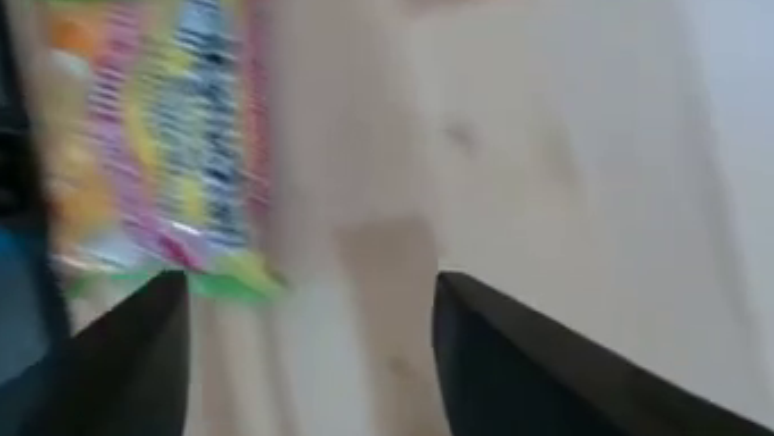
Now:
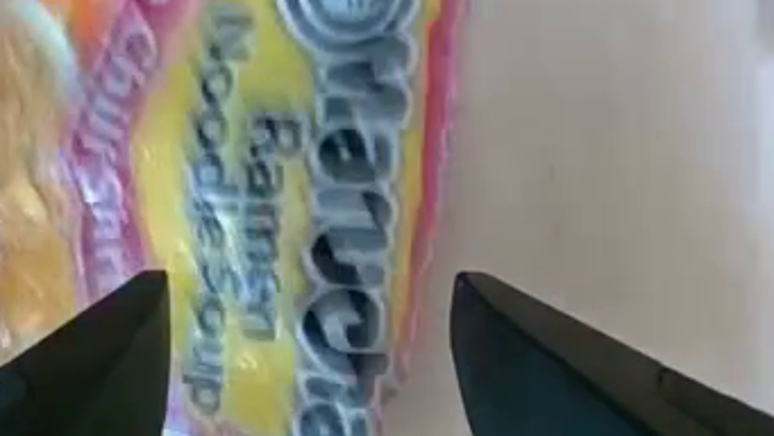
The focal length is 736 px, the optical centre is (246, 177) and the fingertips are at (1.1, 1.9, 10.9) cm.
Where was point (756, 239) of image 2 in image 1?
[424, 109]
